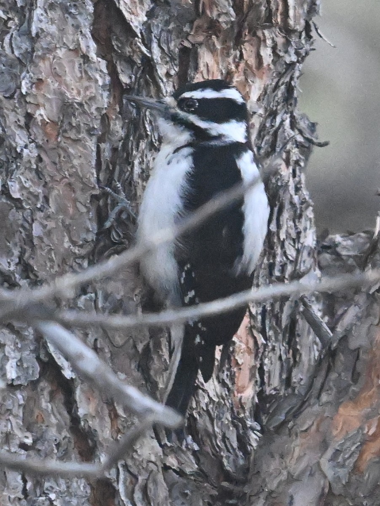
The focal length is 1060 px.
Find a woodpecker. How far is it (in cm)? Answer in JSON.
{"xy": [220, 238], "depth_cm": 57.6}
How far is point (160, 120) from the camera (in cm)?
57.3
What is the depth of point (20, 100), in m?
0.541
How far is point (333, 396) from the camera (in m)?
0.480
